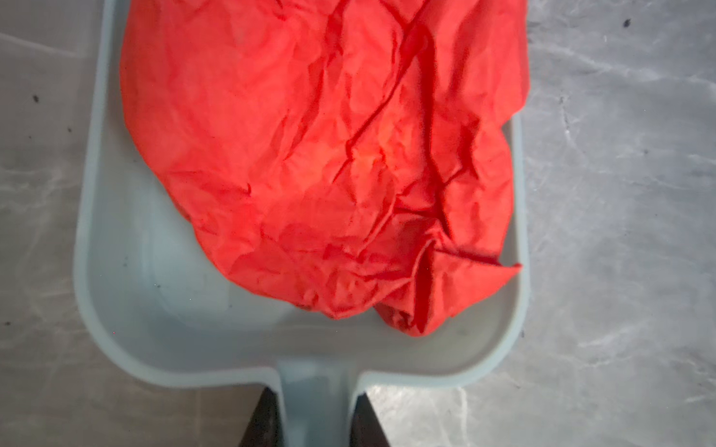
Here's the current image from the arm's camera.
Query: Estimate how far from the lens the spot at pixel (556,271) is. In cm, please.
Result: Estimated at 14.0cm.
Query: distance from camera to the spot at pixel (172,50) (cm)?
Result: Somewhere near 7.2cm.
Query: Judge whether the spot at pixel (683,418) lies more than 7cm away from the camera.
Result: yes
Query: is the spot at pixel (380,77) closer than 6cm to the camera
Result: no
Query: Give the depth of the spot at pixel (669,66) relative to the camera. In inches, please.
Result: Its depth is about 6.3in.
